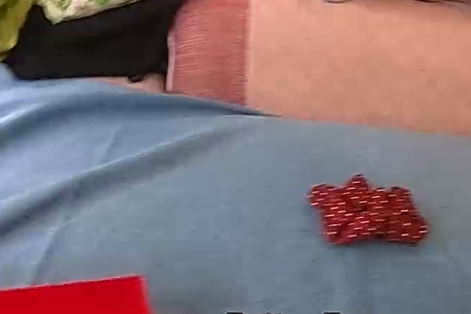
Would taping a card over the right half of the image leave the red scrunchie mostly uncovered?
Answer:
No.
Viewed in portrait after an anticlockwise quarter-turn, does the red scrunchie lie toward the top or bottom?
Answer:
Top.
